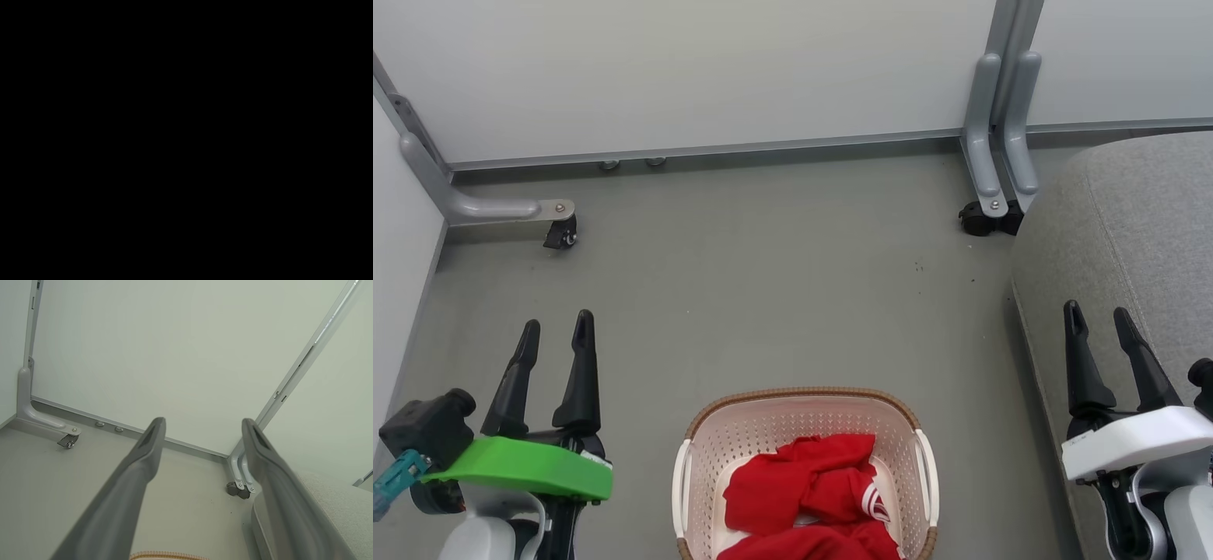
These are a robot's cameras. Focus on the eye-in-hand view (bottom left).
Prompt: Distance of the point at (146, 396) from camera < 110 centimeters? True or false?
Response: true

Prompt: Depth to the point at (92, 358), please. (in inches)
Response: Looks like 27.6 inches.

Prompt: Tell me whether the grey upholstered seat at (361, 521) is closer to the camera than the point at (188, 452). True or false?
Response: true

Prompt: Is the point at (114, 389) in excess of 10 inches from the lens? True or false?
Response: true

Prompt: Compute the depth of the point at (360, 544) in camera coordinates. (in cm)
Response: Looks like 42.1 centimeters.

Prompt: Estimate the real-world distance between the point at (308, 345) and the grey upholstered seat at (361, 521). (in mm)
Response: My estimate is 642 millimeters.

